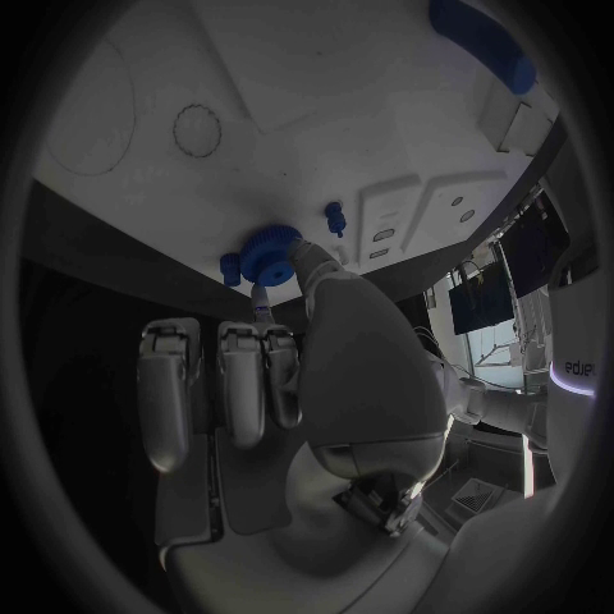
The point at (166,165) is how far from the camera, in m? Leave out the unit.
0.061

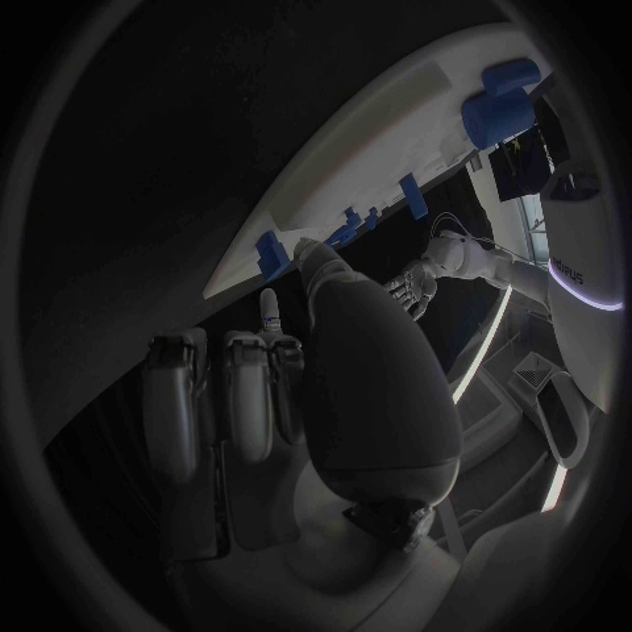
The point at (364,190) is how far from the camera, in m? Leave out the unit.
0.117

